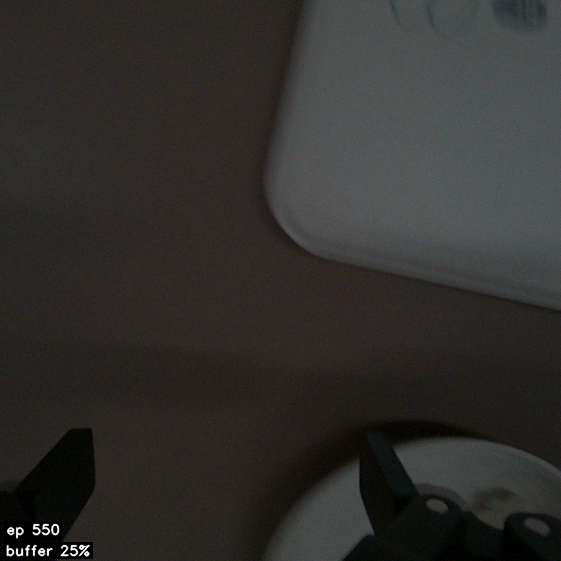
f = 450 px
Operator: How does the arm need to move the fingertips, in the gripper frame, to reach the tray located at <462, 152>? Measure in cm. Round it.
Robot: Relative to the jaws and in their own frame, the tray located at <462, 152> is 12 cm right, 12 cm up and 8 cm forward.
